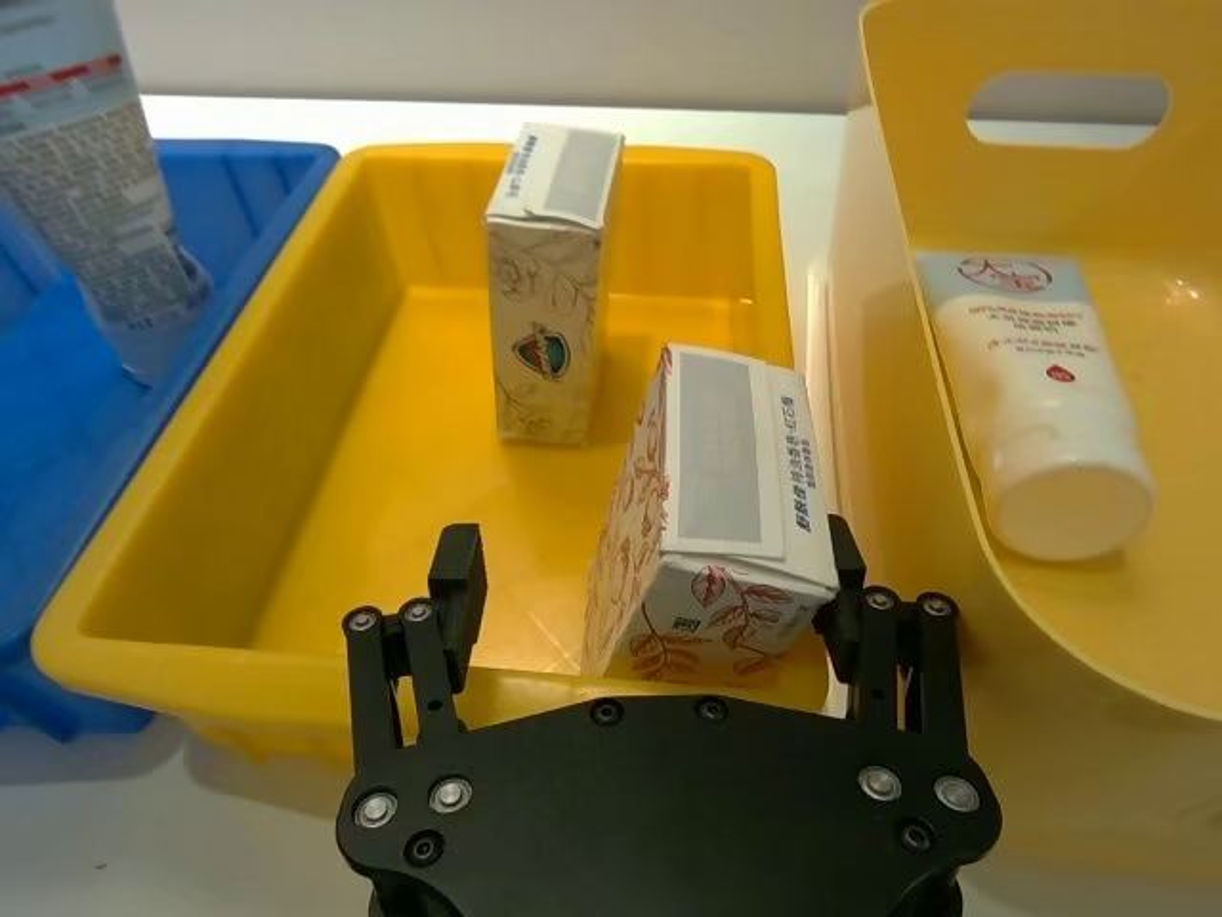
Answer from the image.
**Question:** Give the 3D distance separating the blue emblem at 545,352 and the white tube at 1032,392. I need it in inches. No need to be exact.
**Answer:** 6 inches

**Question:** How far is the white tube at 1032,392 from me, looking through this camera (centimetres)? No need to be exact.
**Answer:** 24 centimetres

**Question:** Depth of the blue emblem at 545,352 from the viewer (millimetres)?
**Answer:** 241 millimetres

